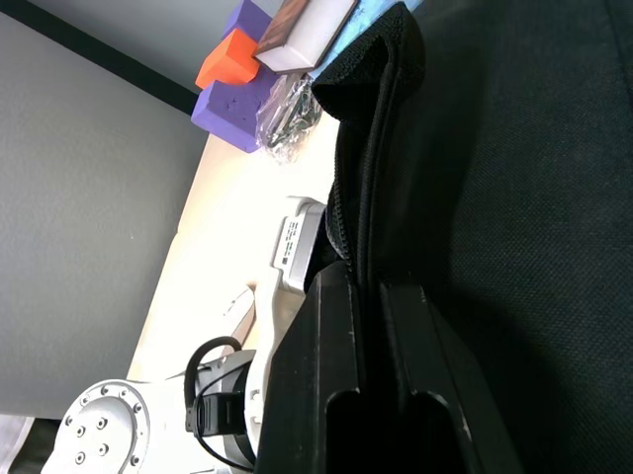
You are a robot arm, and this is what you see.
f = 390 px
I want to know how far the surface at <163, 394> is from the camera. Give it in m. 0.206 meters
I want to know how far the surface at <587, 115> is from the camera. Give it in m. 0.102 meters
I want to know how far the surface at <590, 405> is from the camera. Give it in m. 0.078 meters
I want to know how far the surface at <373, 185> is from the camera. Give it in m. 0.085 meters
